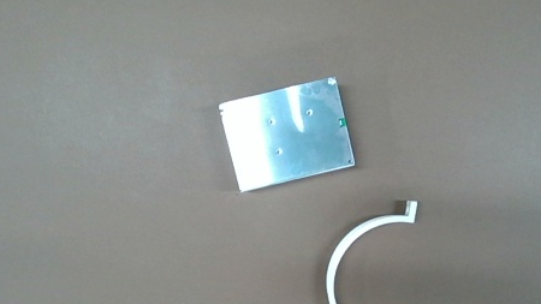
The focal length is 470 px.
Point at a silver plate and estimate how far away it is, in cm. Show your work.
Pixel: (287, 132)
Edges: (229, 148), (345, 120)
Size in the image = sqrt((345 - 229)^2 + (148 - 120)^2) = 119 px
True size: about 12.9 cm
Depth = focal length * true size / size in the image = 470 * 12.9 / 119 = 50.9 cm
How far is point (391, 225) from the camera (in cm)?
55.9
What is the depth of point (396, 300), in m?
0.569
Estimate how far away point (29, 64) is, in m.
0.535
